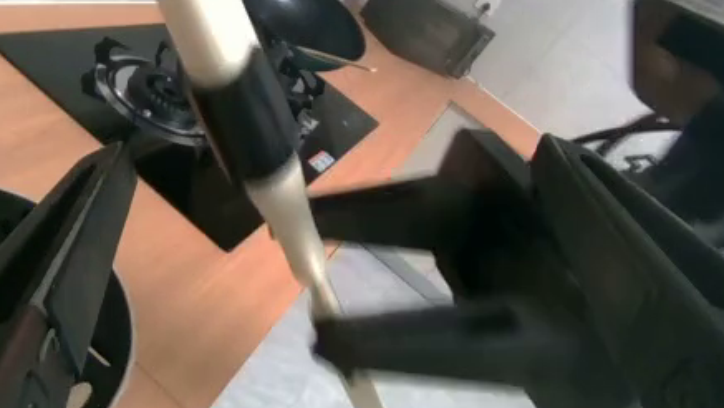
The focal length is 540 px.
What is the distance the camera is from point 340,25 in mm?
1021

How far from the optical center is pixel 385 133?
1035mm

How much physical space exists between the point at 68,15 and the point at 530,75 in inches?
57.02

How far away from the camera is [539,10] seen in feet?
5.599

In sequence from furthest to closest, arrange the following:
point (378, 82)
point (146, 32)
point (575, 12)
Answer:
point (575, 12), point (378, 82), point (146, 32)

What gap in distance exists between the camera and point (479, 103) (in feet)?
5.466

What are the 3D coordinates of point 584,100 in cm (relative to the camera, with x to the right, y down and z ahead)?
(67.7, -32.2, 175.1)

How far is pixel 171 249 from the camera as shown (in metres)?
0.497

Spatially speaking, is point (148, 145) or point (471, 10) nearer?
point (148, 145)

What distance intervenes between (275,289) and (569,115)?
1464mm

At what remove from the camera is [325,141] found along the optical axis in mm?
834

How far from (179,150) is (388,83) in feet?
2.501

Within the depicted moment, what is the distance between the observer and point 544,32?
1719 millimetres

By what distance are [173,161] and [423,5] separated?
116.5 centimetres

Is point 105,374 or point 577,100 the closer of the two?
point 105,374

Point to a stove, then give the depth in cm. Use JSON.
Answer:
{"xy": [166, 85], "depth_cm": 63.0}

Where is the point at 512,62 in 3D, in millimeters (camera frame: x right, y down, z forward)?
(470, -450, 1767)

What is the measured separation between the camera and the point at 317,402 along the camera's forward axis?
1.522 meters
